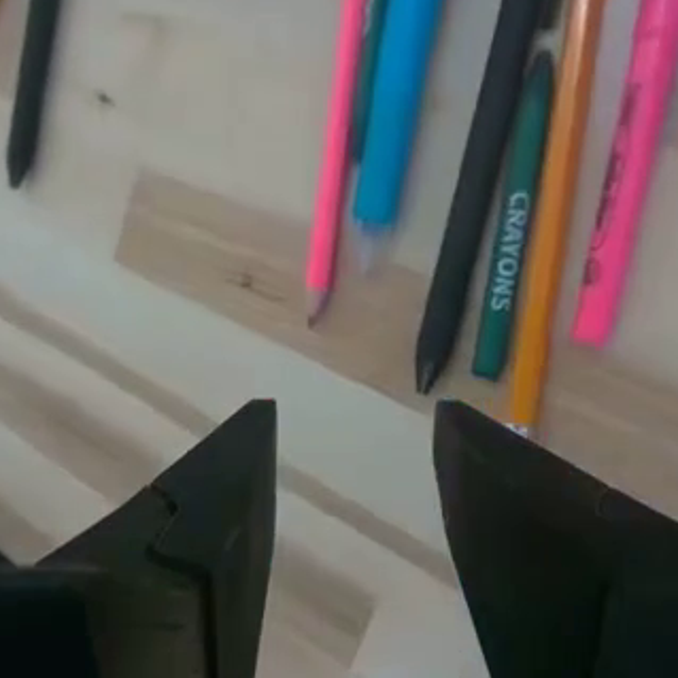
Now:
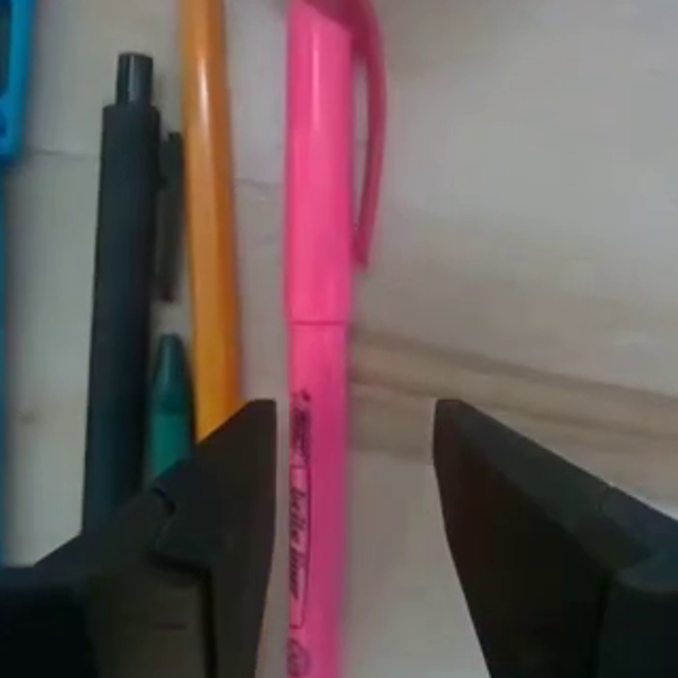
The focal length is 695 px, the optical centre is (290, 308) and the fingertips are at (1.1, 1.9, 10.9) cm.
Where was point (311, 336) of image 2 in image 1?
[651, 47]
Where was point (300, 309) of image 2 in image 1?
[647, 26]
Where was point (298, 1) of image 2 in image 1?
out of view
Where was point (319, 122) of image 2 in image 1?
out of view
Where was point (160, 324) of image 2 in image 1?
[537, 45]
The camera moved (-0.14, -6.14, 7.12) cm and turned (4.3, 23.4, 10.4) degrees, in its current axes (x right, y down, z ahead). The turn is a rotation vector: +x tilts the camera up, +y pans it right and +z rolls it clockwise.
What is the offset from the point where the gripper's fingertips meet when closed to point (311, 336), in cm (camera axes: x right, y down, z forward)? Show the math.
Same point in image 1: (651, 47)
Lens distortion: small
Without the rotation = (651, 47) rotated by (-4.3, -23.4, -10.4) degrees = (296, 99)
Disparity in y = 99 - 336 = -237 px
Pixels from centre = 99 - 308 = -209 px
Depth = (focal length * move down - pixels from centre * move ahead) / disparity = (695 * (-6.14) - (-209) * 7.12) / (-237) = (-4267.3 - (-1488.08)) / (-237) = -2779.22 / (-237) = 11.7 cm
Right of the camera = (x - centre x) * depth / focal length = (311 - 290) * 11.7 / 695 = 0.4 cm
Down from the camera = (y - centre y) * depth / focal length = (336 - 308) * 11.7 / 695 = 0.5 cm
From the fingertips = (right, down, depth) - fingertips = (0.4, 0.5, 11.7) - (1.1, 1.9, 10.9) = (-0.7, -1.4, 0.8) cm
Between the fingers? maybe
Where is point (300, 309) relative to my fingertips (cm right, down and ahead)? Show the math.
Same point in image 1: (647, 26)
Lens distortion: small
Without the rotation = (647, 26) rotated by (-4.3, -23.4, -10.4) degrees = (289, 81)
Disparity in y = 81 - 309 = -228 px
Pixels from centre = 81 - 308 = -227 px
Depth = (focal length * move down - pixels from centre * move ahead) / disparity = (695 * (-6.14) - (-227) * 7.12) / (-228) = (-4267.3 - (-1616.24)) / (-228) = -2651.06 / (-228) = 11.6 cm
Right of the camera = (x - centre x) * depth / focal length = (300 - 290) * 11.6 / 695 = 0.2 cm
Down from the camera = (y - centre y) * depth / focal length = (309 - 308) * 11.6 / 695 = 0.0 cm
From the fingertips = (right, down, depth) - fingertips = (0.2, 0.0, 11.6) - (1.1, 1.9, 10.9) = (-0.9, -1.9, 0.7) cm
Between the fingers? maybe
